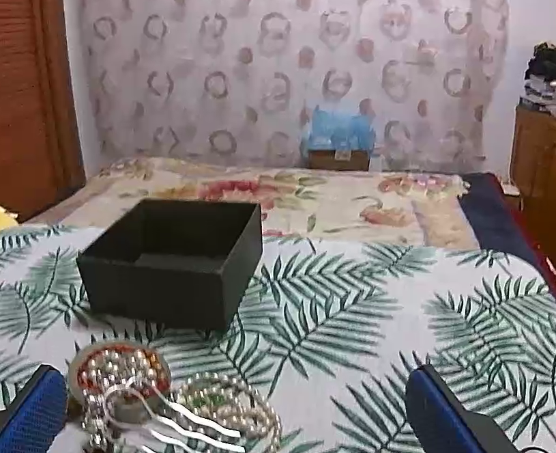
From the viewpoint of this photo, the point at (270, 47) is 206 cm away.
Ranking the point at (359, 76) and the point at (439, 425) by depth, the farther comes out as the point at (359, 76).
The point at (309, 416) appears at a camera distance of 24 cm.
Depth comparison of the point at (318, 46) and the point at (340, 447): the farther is the point at (318, 46).
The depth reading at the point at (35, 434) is 8 cm.
